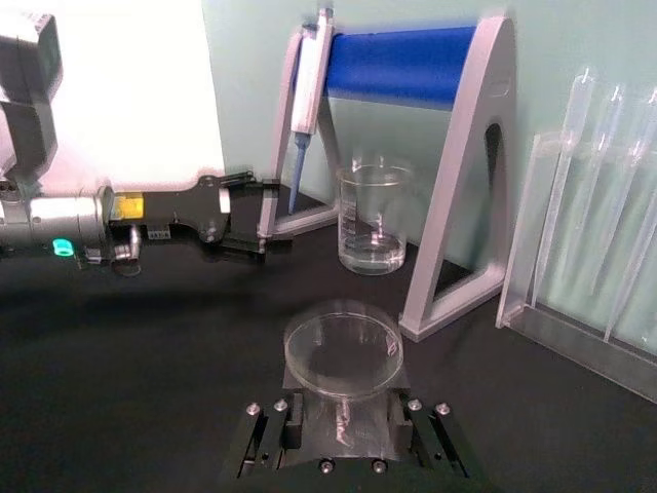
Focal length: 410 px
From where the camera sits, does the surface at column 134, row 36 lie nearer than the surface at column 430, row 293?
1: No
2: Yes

1

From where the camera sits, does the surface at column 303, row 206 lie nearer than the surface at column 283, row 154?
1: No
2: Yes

1

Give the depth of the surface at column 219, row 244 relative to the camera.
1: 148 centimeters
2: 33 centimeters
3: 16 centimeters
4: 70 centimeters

2

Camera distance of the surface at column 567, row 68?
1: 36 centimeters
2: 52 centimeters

1

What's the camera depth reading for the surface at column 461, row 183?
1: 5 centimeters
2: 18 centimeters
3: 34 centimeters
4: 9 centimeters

3

